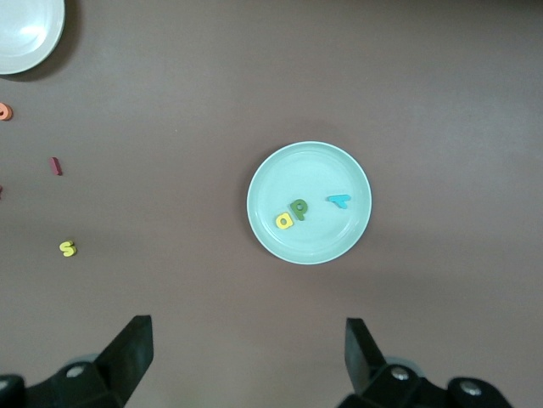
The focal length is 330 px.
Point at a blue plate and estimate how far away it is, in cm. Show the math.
Position in the image: (310, 193)
Opposite edges: (247, 202), (371, 202)
Size in pixels = 371 - 247 = 124 px
Actual size: about 19.7 cm
Depth = focal length * actual size / size in pixels = 330 * 19.7 / 124 = 52.4 cm
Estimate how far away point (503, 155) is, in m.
0.538
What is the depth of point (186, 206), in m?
0.543
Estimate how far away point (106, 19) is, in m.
0.487
